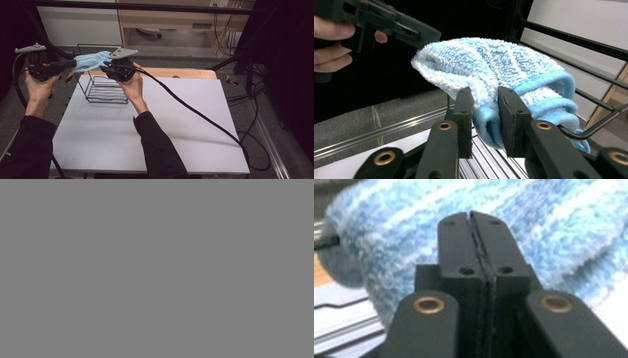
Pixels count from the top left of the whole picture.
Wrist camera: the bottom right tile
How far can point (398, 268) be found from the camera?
0.364 feet

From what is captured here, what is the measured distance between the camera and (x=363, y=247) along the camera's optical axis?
0.122 m

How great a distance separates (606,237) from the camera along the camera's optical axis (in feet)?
0.478

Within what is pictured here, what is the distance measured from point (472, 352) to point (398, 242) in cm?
5.0

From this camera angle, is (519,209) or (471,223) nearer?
(471,223)

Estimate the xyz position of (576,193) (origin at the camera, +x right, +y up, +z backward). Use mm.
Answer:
(39, 28, -144)

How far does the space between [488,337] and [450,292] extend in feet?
0.043

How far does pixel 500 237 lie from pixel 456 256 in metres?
0.015

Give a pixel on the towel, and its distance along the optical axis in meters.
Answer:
[521, 181], 0.150 meters

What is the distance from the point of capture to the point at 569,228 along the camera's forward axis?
14.1 cm

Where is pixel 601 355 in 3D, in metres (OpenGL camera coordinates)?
(0.019, -0.012, -0.060)

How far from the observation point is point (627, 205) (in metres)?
0.149

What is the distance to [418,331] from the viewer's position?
2.44 inches

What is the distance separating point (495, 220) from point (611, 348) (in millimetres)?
54

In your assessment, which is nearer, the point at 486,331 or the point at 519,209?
the point at 486,331

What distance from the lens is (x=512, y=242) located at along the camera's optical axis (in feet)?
0.307

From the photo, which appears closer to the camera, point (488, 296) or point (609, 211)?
point (488, 296)

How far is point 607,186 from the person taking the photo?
146 millimetres
